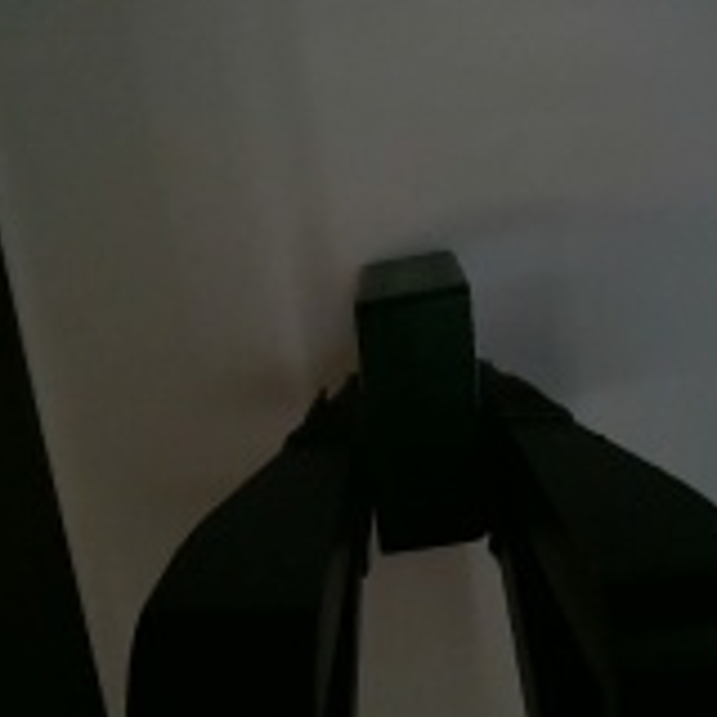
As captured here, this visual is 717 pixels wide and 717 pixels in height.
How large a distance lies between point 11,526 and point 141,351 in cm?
4.6

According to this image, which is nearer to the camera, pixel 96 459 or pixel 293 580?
pixel 293 580

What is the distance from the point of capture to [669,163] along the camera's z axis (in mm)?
137

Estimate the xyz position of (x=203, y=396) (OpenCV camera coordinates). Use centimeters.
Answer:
(-3.3, 0.6, 15.4)

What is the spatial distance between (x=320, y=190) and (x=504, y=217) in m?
0.038

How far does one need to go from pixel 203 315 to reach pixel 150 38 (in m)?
0.043

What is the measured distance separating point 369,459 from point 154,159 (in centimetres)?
6.6

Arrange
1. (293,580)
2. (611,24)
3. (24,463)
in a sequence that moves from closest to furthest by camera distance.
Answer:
(293,580)
(611,24)
(24,463)

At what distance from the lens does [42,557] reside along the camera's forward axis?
16.6 centimetres

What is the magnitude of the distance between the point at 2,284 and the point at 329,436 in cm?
8.3

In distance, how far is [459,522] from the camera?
0.395ft

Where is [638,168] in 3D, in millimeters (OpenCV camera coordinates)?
(57, -29, 138)

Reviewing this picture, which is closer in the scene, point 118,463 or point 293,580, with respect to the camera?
point 293,580

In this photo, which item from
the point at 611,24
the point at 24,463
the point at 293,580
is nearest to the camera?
the point at 293,580

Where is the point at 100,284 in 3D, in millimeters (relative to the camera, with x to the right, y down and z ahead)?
(-54, -12, 150)

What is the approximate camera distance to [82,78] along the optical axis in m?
0.141

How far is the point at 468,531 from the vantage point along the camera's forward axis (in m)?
0.121

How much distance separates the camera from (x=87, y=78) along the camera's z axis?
0.141 metres

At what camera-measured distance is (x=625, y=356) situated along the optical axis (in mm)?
146

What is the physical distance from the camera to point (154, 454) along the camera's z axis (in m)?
0.158

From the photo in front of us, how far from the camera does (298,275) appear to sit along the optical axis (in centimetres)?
14.7

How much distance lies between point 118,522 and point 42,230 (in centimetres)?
5.1
